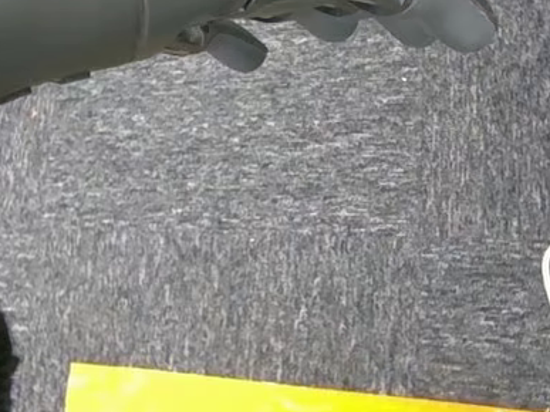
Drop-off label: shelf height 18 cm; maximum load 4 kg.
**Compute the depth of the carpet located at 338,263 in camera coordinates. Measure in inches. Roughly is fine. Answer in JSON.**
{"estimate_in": 29}

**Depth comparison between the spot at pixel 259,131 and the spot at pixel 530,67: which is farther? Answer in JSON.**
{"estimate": "spot at pixel 259,131"}

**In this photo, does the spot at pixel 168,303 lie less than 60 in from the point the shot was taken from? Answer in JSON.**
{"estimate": true}

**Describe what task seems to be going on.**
A robotic hand is held over a carpeted floor, possibly about to reach for something, but the exact task isn't clear.

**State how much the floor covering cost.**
I can't tell what the floor covering cost from a photo.

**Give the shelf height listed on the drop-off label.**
18 cm

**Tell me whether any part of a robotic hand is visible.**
Yes, at the top.

